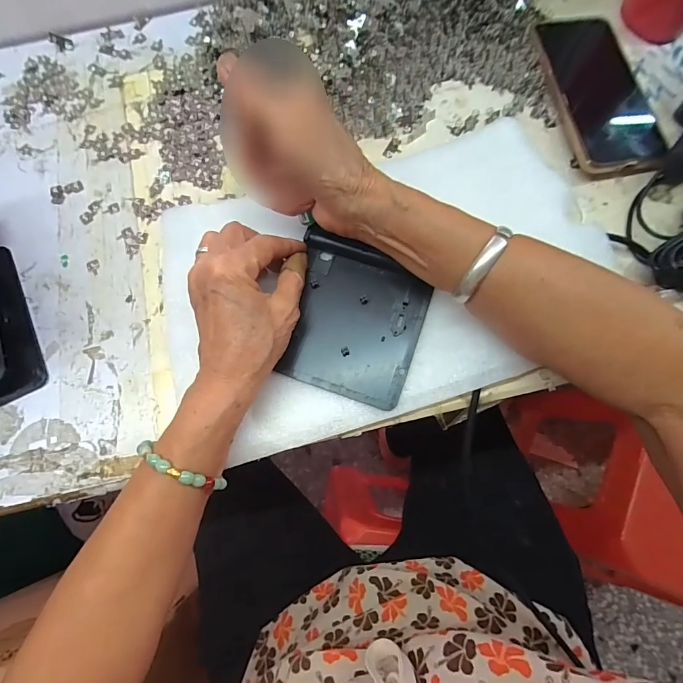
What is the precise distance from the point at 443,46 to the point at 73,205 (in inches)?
14.30

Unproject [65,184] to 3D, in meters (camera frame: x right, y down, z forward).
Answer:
(-0.247, -0.140, 0.349)

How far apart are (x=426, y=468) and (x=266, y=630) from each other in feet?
0.86

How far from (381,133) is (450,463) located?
39.5 centimetres

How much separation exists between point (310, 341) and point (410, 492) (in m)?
0.33

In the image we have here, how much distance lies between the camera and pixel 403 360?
28.9 cm

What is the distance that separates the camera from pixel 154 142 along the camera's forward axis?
0.35m

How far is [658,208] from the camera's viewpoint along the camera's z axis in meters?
0.32

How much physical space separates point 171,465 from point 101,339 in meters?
0.14

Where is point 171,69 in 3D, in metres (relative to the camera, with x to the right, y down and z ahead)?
(-0.163, -0.259, 0.373)

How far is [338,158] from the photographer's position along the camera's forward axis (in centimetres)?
23.2

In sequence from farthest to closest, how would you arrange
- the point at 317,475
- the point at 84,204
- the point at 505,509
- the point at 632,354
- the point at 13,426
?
the point at 317,475, the point at 505,509, the point at 84,204, the point at 13,426, the point at 632,354

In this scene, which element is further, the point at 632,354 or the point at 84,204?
the point at 84,204

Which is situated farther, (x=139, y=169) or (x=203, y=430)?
(x=139, y=169)

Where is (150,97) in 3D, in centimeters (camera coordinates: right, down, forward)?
(-17.9, -22.9, 36.7)

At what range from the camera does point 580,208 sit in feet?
1.06

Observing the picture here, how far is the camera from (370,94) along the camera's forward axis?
352mm

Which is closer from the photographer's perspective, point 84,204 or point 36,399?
point 36,399

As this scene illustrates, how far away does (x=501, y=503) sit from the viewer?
1.505 ft

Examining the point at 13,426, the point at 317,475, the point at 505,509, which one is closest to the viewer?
the point at 13,426

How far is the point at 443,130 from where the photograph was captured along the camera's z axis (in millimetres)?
346

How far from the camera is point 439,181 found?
338 millimetres

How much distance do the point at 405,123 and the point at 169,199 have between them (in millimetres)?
218
